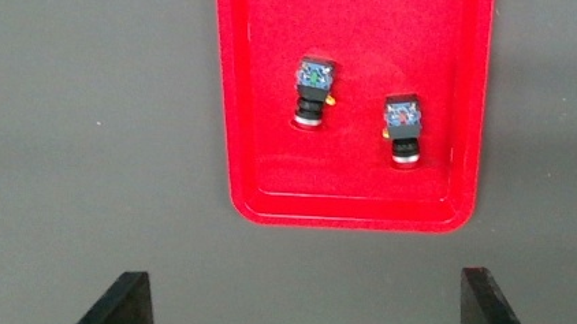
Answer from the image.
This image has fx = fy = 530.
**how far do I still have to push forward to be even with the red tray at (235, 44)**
0.380 meters.

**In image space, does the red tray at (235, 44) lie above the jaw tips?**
Yes.

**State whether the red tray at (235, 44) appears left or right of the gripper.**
Left.

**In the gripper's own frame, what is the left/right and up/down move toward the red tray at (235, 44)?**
0.097 meters left and 0.090 meters up.

